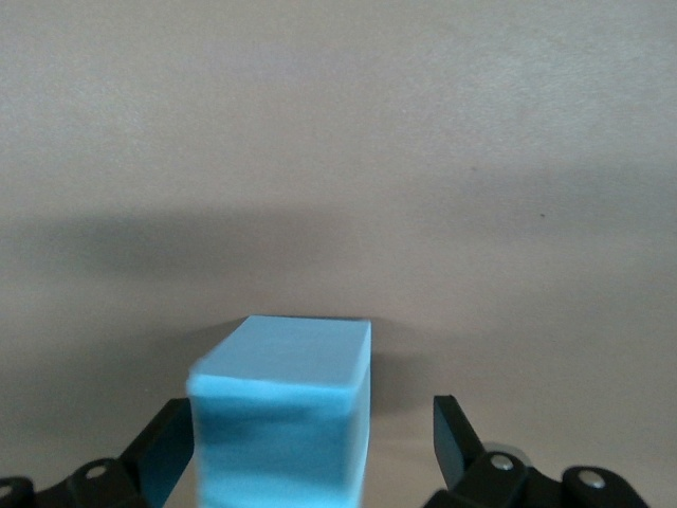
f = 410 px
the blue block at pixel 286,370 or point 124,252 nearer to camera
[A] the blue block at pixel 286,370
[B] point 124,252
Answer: A
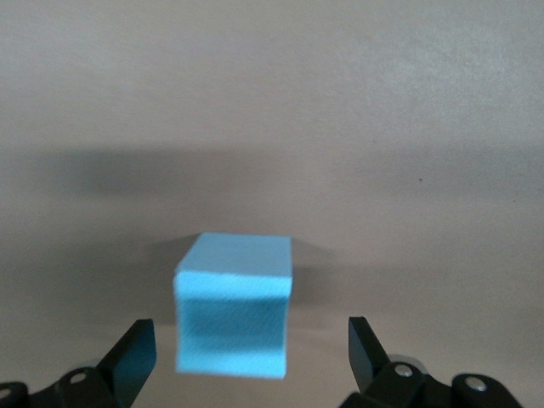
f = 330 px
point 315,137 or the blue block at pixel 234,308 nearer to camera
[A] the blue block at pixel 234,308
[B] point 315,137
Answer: A
